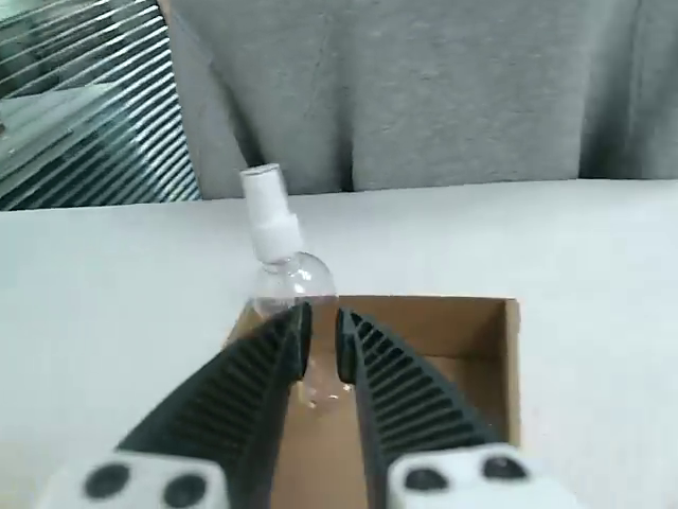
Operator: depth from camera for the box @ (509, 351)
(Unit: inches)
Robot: 8.9 inches
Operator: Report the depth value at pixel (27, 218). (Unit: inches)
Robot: 22.4 inches
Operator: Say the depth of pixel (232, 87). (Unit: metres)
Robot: 0.442 metres
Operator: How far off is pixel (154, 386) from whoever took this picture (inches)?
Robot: 12.8 inches
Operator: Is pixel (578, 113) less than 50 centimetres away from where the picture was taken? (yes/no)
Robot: yes
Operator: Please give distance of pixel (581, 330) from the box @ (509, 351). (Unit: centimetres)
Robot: 8.9 centimetres
